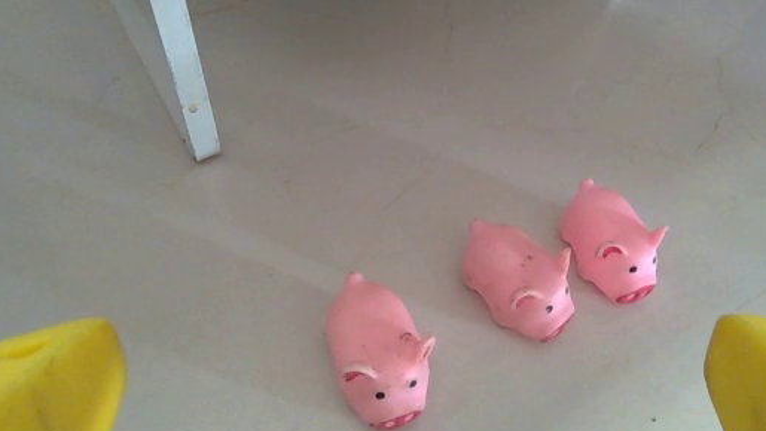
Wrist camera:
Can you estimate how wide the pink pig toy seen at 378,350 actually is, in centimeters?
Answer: 3.0 centimeters
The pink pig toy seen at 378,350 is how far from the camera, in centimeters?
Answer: 18.9 centimeters
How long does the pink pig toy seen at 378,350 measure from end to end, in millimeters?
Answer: 45 millimeters
